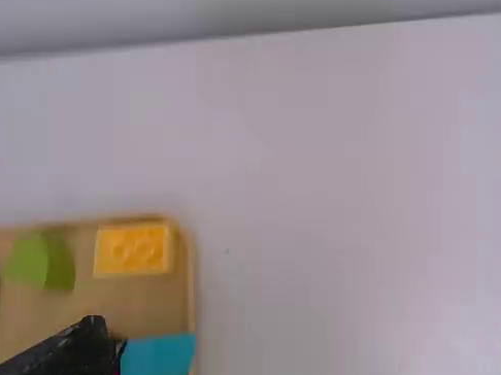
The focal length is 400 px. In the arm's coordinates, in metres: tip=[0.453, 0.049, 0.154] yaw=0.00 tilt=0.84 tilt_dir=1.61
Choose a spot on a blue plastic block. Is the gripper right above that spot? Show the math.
Blue plastic block: pixel (157, 364)
Spot straight below the gripper: (318, 349)
Gap right in the image ≈ -0.094 m
Gap up in the image ≈ -0.009 m
Image right, in the arm's axes = (cos(yaw), sin(yaw)) = (cos(0.00), sin(0.00)) = (1.000, 0.000)
Image up, in the arm's axes = (-sin(yaw), cos(yaw)) = (0.000, 1.000)
Move = gap right · image right + gap up · image up = -0.094 · (1.000, 0.000) + (-0.009) · (0.000, 1.000) = (-0.094, -0.009) m
New position = tip + move = (0.453, 0.049) + (-0.094, -0.009) = (0.359, 0.040) m
Length of the move = √((-0.094)² + (-0.009)²) = 0.094 m
Lined up (within 0.02 m)? 0.094 ≥ 0.02, so no
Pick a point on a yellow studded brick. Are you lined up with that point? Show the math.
Yellow studded brick: pixel (133, 247)
Spot straight below the gripper: (318, 349)
Gap right in the image ≈ -0.122 m
Gap up in the image ≈ 0.063 m
Image right, in the arm's axes = (cos(yaw), sin(yaw)) = (cos(0.00), sin(0.00)) = (1.000, 0.000)
Image up, in the arm's axes = (-sin(yaw), cos(yaw)) = (0.000, 1.000)
Move = gap right · image right + gap up · image up = -0.122 · (1.000, 0.000) + 0.063 · (0.000, 1.000) = (-0.122, 0.063) m
New position = tip + move = (0.453, 0.049) + (-0.122, 0.063) = (0.331, 0.112) m
Length of the move = √((-0.122)² + 0.063²) = 0.137 m
Lined up (within 0.02 m)? 0.137 ≥ 0.02, so no
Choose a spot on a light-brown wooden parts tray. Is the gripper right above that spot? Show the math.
Light-brown wooden parts tray: pixel (189, 299)
Spot straight below the gripper: (318, 349)
Gap right in the image ≈ -0.088 m
Gap up in the image ≈ 0.032 m
Image right, in the arm's axes = (cos(yaw), sin(yaw)) = (cos(0.00), sin(0.00)) = (1.000, 0.000)
Image up, in the arm's axes = (-sin(yaw), cos(yaw)) = (0.000, 1.000)
Move = gap right · image right + gap up · image up = -0.088 · (1.000, 0.000) + 0.032 · (0.000, 1.000) = (-0.088, 0.032) m
New position = tip + move = (0.453, 0.049) + (-0.088, 0.032) = (0.365, 0.081) m
Length of the move = √((-0.088)² + 0.032²) = 0.094 m
Lined up (within 0.02 m)? 0.094 ≥ 0.02, so no
